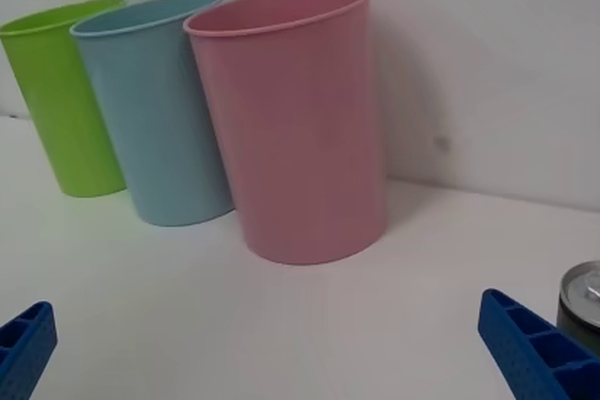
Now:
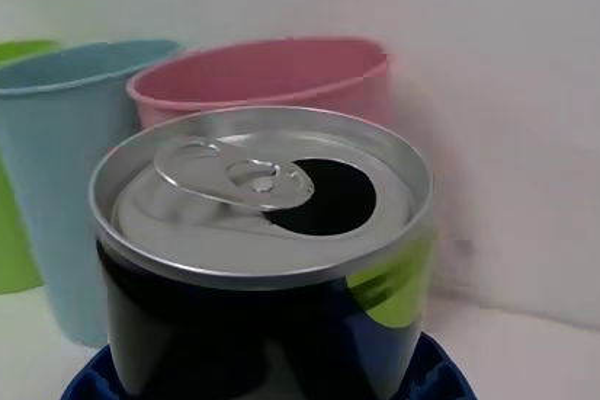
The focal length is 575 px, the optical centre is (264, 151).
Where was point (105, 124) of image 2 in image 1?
[168, 54]
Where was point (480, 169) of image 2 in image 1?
[448, 81]
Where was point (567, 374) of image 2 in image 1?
[508, 228]
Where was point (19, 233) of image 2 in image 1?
[105, 146]
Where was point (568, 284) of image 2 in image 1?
[518, 167]
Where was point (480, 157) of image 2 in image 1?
[447, 72]
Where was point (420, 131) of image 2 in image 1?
[404, 54]
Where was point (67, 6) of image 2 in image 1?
out of view
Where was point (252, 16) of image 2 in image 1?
out of view
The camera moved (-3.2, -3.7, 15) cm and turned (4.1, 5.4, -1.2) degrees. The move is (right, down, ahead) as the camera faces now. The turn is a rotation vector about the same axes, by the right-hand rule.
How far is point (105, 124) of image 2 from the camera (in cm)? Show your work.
In image 1: (168, 54)
Lens distortion: small
With the camera's turn undone = (168, 54) rotated by (-4.1, -5.4, 1.2) degrees = (114, 92)
Parallax in y = 92 - 124 = -32 px
Pixels from centre = 92 - 151 = -59 px
Depth = (focal length * move down - pixels from centre * move ahead) / parallax = (575 * (-3.7) - (-59) * 15) / (-32) = (-2127.5 - (-885)) / (-32) = -1242.5 / (-32) = 38.8 cm
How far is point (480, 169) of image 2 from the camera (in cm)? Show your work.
In image 1: (448, 81)
Lens distortion: small
With the camera's turn undone = (448, 81) rotated by (-4.1, -5.4, 1.2) degrees = (390, 127)
Parallax in x = 390 - 480 = -90 px
Pixels from centre = 390 - 264 = 126 px
Depth = (focal length * move right - pixels from centre * move ahead) / parallax = (575 * (-3.2) - 126 * 15) / (-90) = (-1840 - 1890) / (-90) = -3730 / (-90) = 41.4 cm
